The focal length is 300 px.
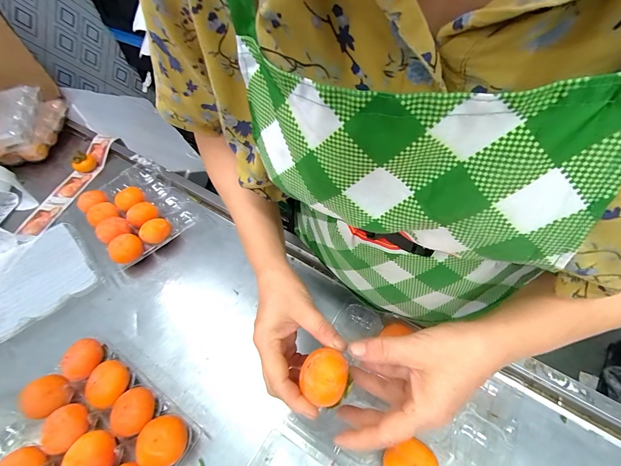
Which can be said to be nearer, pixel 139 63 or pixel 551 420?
pixel 551 420

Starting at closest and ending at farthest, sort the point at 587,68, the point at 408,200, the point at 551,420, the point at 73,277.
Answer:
1. the point at 587,68
2. the point at 408,200
3. the point at 551,420
4. the point at 73,277

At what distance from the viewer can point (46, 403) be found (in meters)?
0.35

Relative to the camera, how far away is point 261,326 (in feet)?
0.91

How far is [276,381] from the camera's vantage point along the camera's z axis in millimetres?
258

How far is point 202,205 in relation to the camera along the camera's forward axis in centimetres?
58.6

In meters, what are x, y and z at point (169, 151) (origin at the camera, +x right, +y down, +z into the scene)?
(-0.520, -0.300, 1.091)

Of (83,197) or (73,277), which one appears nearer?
(73,277)

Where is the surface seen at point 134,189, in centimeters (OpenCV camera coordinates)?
(-32.6, -8.1, 54.8)

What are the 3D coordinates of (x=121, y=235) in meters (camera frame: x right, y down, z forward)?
(-0.312, 0.005, 0.488)

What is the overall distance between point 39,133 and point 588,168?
0.94 m

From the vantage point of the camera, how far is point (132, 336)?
430mm

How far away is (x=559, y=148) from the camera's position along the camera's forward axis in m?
0.13

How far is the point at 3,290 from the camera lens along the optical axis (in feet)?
1.55

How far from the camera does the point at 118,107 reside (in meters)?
0.97

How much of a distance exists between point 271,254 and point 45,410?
13.07 inches

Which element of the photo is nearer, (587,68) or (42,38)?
(587,68)

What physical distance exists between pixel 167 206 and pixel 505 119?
1.831 feet

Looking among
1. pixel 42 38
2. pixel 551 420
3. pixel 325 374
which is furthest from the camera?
pixel 42 38

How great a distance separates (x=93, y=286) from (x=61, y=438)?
0.22 m

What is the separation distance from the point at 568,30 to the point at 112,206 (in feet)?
2.08

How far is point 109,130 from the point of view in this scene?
3.041 ft

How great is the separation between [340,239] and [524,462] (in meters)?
0.31
